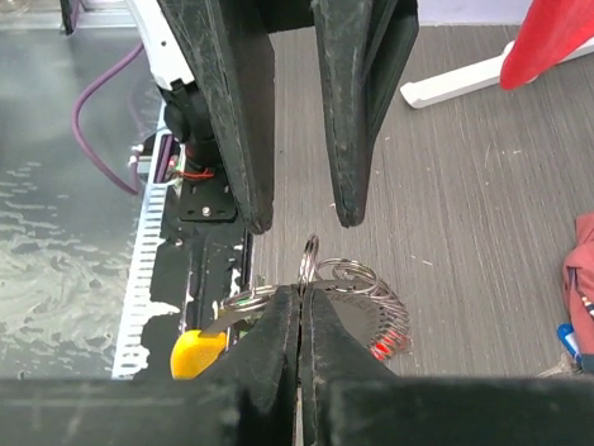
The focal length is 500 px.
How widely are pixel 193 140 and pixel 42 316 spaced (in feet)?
0.83

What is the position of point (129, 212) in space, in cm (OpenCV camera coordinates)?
(-20.2, -1.3, 60.7)

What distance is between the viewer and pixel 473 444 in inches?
1.23

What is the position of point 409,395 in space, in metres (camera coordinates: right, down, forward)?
(0.008, 0.012, 0.033)

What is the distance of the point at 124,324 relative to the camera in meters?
0.54

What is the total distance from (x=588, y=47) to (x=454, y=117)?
23.4cm

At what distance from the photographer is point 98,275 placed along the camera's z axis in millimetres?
566

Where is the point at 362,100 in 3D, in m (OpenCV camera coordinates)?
(0.017, -0.031, 0.129)

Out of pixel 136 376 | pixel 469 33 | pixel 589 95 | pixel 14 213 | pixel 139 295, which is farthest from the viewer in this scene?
pixel 469 33

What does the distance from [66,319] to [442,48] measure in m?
0.62

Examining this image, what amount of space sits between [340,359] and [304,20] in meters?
0.13

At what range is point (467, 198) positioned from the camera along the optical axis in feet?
1.96

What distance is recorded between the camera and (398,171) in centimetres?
62.3

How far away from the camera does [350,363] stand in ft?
0.28

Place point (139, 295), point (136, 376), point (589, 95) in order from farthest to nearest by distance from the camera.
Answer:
point (589, 95) → point (139, 295) → point (136, 376)

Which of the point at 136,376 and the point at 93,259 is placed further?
the point at 93,259

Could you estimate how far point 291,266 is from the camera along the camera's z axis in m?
0.56

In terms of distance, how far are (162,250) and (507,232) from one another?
401 mm

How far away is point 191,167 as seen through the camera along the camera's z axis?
2.031 ft

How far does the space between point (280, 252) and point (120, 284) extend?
0.18 m

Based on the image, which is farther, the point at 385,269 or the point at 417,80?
the point at 417,80

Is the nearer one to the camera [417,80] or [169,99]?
[169,99]

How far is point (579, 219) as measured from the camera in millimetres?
570
